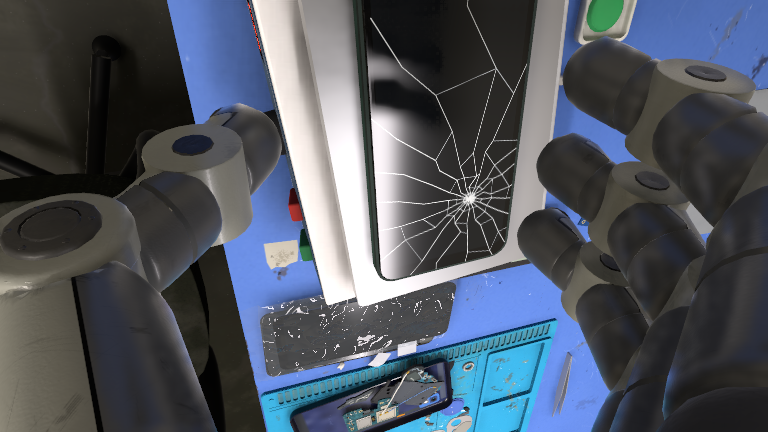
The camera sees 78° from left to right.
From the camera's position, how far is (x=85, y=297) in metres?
0.083

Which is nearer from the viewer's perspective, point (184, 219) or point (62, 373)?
point (62, 373)

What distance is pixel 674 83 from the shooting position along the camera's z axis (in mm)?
108

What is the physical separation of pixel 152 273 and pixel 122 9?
3.152 feet

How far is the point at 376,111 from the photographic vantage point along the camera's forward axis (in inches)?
7.59

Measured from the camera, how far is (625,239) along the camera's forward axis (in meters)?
0.122

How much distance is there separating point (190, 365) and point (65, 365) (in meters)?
0.020

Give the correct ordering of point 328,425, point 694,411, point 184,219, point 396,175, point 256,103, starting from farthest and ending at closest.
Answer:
1. point 328,425
2. point 256,103
3. point 396,175
4. point 184,219
5. point 694,411

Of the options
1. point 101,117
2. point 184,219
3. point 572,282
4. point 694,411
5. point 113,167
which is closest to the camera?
point 694,411

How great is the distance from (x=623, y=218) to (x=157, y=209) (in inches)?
4.57

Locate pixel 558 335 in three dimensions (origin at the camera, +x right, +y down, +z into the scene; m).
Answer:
(0.186, 0.128, 0.509)

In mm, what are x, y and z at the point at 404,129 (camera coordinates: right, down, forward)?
(9, -37, 201)

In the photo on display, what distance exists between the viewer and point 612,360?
0.128m

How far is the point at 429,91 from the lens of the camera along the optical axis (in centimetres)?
19.5

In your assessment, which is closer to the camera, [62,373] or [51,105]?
[62,373]

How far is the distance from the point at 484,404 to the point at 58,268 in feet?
1.692

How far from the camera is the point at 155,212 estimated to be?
109 mm

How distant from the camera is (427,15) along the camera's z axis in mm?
178

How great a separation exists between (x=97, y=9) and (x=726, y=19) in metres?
0.953

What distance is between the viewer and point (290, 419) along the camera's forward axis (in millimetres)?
430

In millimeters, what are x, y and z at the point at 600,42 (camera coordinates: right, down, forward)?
(59, -47, 129)

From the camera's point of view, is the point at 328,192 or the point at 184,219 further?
the point at 328,192

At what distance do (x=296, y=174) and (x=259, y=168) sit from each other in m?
0.086
